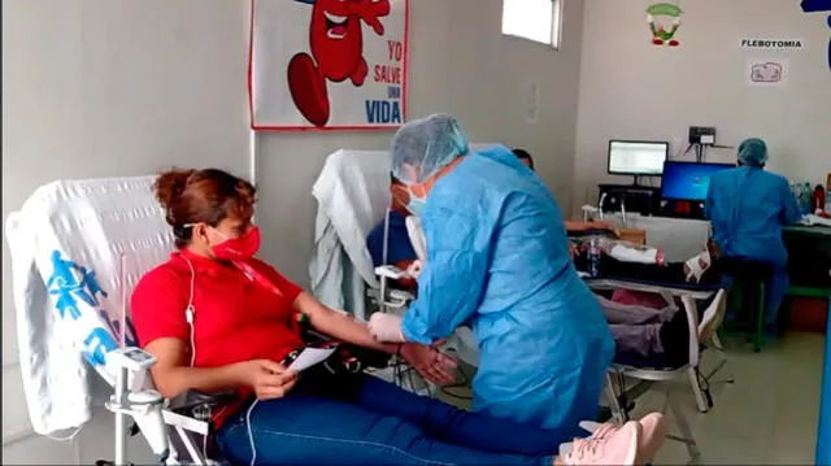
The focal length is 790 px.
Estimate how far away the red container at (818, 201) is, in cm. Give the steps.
Endpoints: (819, 184), (817, 214)
Actual size: about 19.7 cm
Size in the image = sqrt((819 - 817)^2 + (214 - 184)^2) = 30 px
Depth = focal length * actual size / size in the image = 790 * 19.7 / 30 = 518.8 cm
